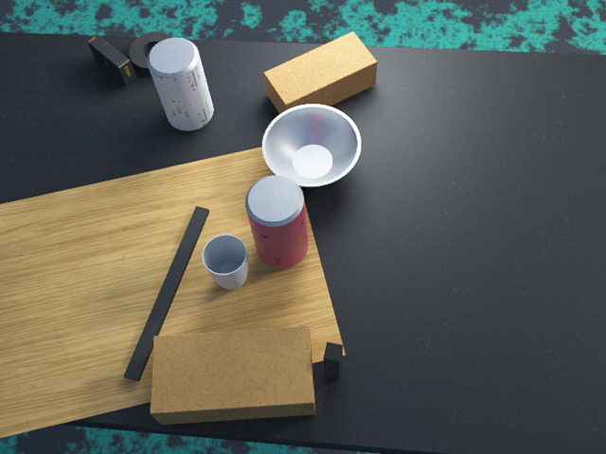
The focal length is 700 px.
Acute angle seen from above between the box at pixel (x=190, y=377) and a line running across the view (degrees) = 3
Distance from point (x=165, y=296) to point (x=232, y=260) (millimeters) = 93
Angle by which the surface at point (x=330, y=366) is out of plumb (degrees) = 0
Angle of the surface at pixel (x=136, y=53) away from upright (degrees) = 89
